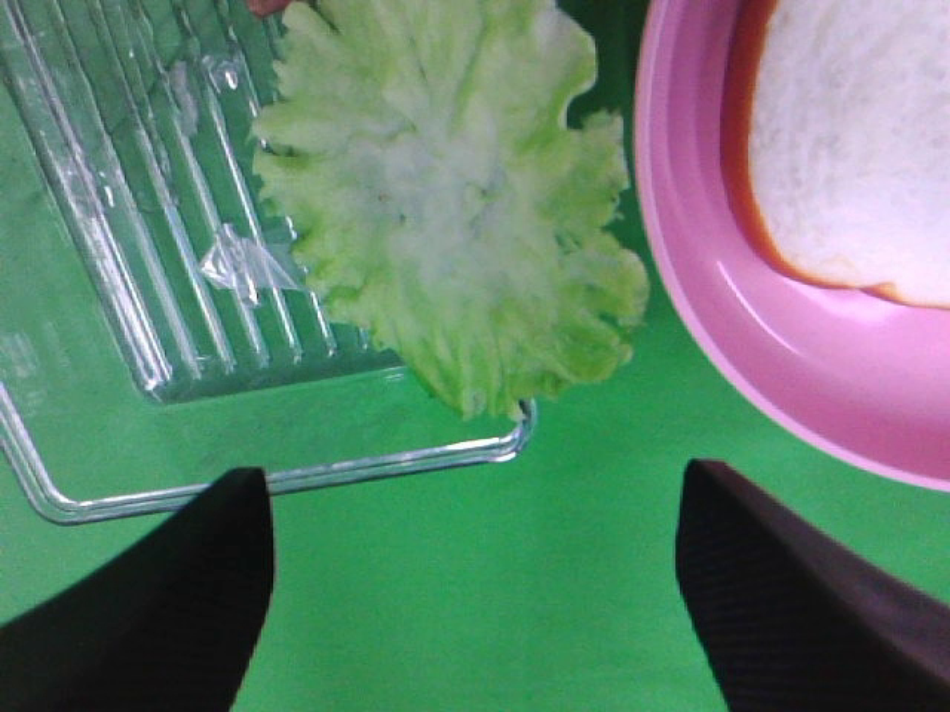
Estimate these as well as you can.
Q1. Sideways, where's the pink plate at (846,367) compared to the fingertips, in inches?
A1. right by 4.1 in

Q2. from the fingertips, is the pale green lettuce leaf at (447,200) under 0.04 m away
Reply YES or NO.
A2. NO

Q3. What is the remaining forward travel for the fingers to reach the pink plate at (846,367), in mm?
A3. around 84 mm

